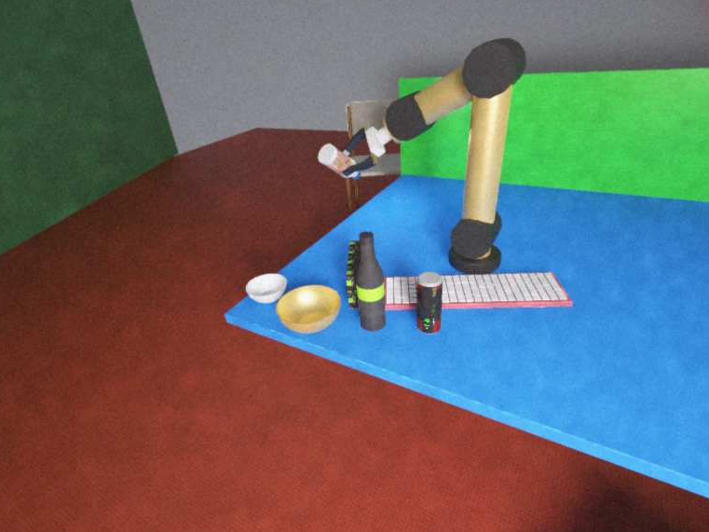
So how much further back is the bowl near 266,288 than the can near 429,302, then? Roughly is fine.
=> 249 mm
how far apart the bowl near 266,288 and the bottle near 336,160
Roughly is fine.
=> 410 mm
What is the true 3D distance from the surface at 361,306 to the can near 429,302? Roughly is fine.
=> 152 mm
Along the viewing direction, how far away is the bottle near 336,160? Roughly is fine.
=> 1120 mm
distance camera the surface at 411,285
Roughly is fine.
=> 1007 mm
Say which is more distant from the camera: the surface at 424,332 or the surface at 463,500.
=> the surface at 463,500
Is the surface at 506,282 in excess of 2200 mm from the lens? (Y/N)
=> N
closer to camera: the surface at 467,202 or the surface at 376,171?
=> the surface at 467,202
